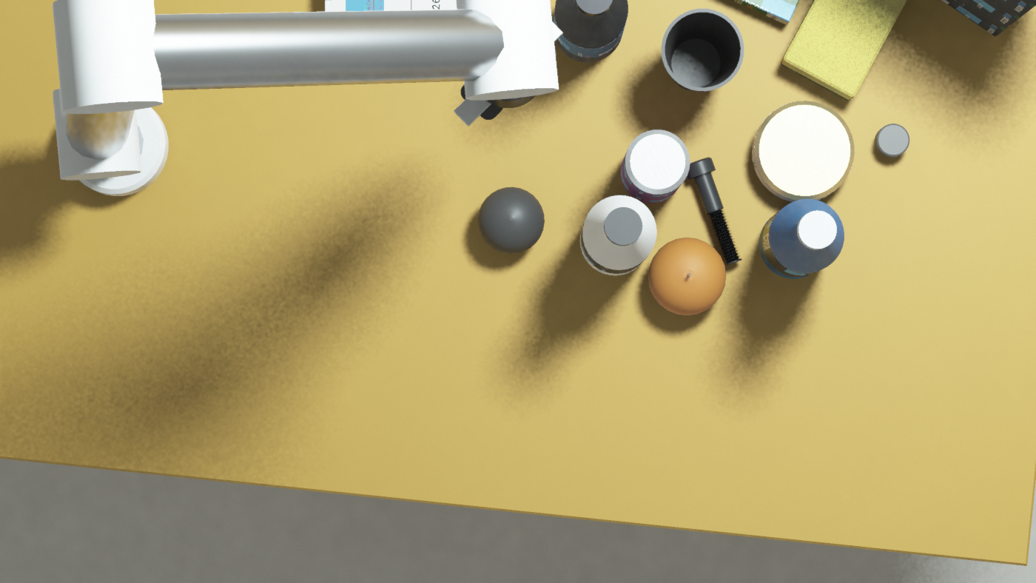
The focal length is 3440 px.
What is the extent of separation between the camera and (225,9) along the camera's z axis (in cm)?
294.3

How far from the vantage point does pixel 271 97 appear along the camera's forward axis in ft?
9.648

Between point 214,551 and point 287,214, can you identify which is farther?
point 214,551

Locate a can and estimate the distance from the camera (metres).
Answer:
(655,166), 2.805 metres

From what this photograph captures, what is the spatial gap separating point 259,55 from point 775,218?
64.7 cm

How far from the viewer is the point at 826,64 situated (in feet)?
9.528

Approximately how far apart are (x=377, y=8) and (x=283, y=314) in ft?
0.896

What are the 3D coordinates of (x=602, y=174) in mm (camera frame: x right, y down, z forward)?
(72, -100, 2939)

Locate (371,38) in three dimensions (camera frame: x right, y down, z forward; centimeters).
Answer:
(-10.0, -17.2, 233.6)

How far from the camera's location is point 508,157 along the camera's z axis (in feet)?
9.643

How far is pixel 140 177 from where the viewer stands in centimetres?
290.3

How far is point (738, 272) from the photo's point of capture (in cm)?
293.6

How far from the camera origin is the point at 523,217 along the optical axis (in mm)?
2882

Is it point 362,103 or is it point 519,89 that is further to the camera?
point 362,103

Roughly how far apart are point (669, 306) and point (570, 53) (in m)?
0.230

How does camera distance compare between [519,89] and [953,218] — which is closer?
[519,89]

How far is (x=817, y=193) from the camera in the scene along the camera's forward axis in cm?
290.3

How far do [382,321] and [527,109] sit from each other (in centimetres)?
22.0
